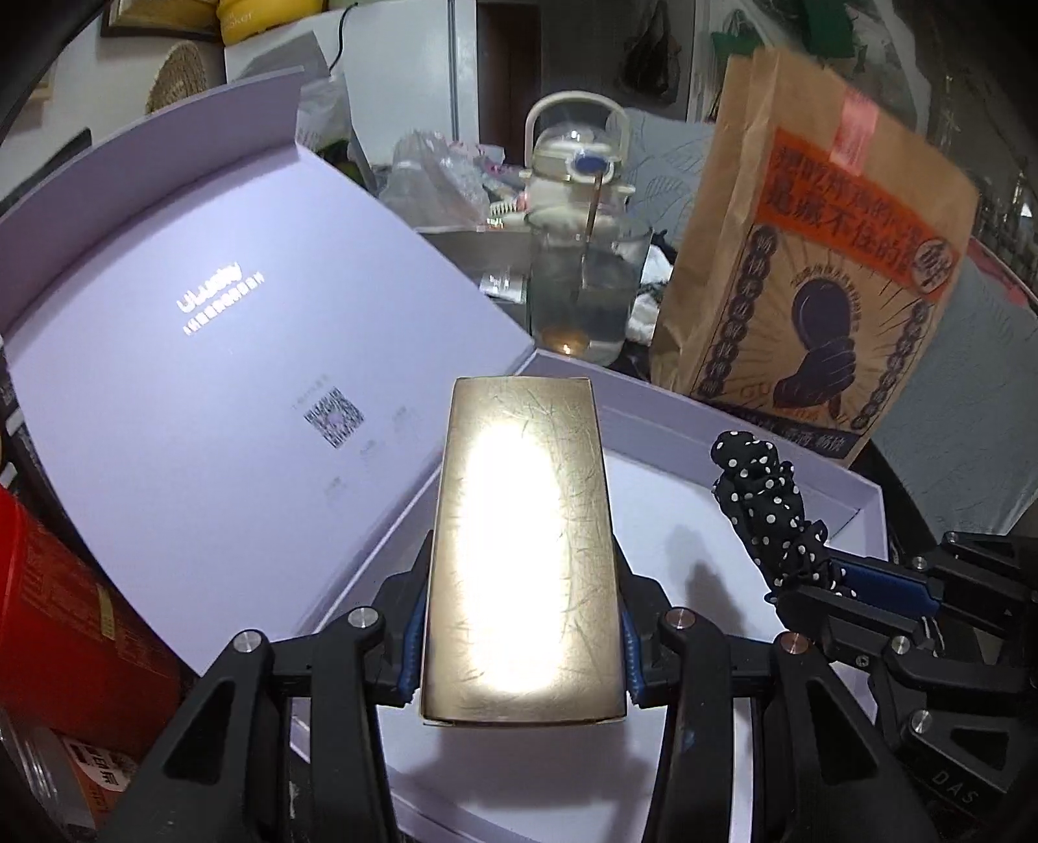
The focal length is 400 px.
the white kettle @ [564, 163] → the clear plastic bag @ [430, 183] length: 0.110 m
